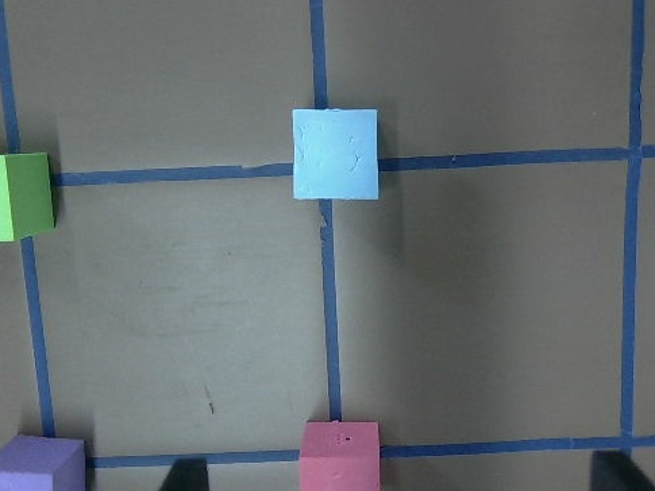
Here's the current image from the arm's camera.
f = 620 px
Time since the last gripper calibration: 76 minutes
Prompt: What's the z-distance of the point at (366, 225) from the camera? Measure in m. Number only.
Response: 0.497

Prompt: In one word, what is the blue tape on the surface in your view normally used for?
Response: Masking

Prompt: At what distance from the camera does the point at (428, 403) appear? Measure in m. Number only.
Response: 0.519

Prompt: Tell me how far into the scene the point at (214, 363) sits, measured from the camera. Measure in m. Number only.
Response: 0.522

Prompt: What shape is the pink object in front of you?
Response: The pink object is shaped like a cube.

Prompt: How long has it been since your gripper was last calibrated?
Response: 76 minutes

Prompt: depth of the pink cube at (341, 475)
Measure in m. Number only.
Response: 0.479

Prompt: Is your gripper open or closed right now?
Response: It's open.

